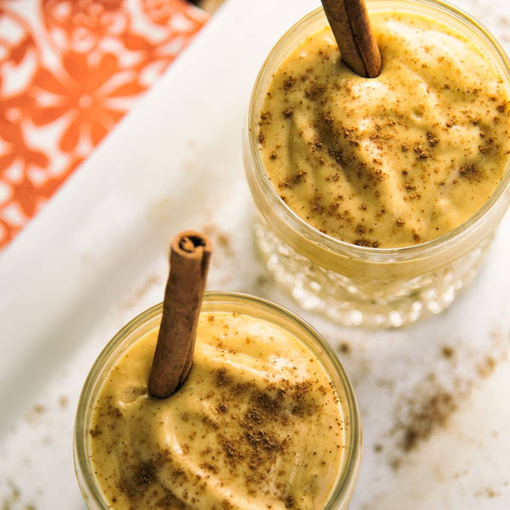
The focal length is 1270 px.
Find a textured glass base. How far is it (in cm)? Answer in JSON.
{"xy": [365, 294], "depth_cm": 44.2}
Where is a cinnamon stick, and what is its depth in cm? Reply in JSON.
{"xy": [180, 313], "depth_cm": 34.5}
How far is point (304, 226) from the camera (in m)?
0.388
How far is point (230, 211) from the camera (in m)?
0.455
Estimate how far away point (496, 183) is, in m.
0.388
